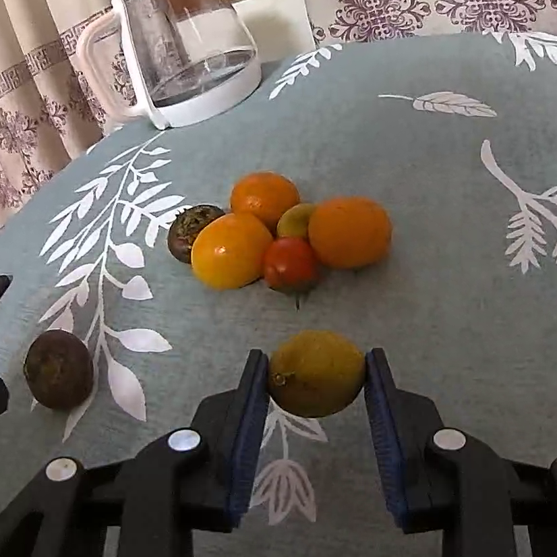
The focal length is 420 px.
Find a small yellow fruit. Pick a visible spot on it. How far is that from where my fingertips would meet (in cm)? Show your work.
Where the fingertips would meet: at (320, 370), depth ≈ 12.9 cm
Small yellow fruit: at (318, 371), depth ≈ 10.9 cm
Forward = object depth - fingertip depth = 10.9 - 12.9 = -2.0 cm
Right of the fingertips ≈ -0.1 cm
Down from the fingertips ≈ -0.5 cm
Distance = √(forward² + right² + down²) = √((-2.0)² + (-0.1)² + (-0.5)²) = 2.1 cm
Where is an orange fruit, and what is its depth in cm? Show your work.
Location: (348, 228)
Edges: (308, 232), (391, 232)
Apparent size = 391 - 308 = 83 px
Actual size ≈ 3.9 cm
Distance from the camera = focal length · actual size / apparent size = 420 · 3.9 / 83 = 19.7 cm
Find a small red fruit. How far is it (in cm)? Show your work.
Location: (292, 268)
Edges: (263, 265), (319, 265)
Apparent size = 319 - 263 = 56 px
Actual size ≈ 2.7 cm
Distance from the camera = focal length · actual size / apparent size = 420 · 2.7 / 56 = 20.2 cm
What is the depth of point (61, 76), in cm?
65.6
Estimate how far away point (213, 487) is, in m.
0.066
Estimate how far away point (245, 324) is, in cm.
19.9
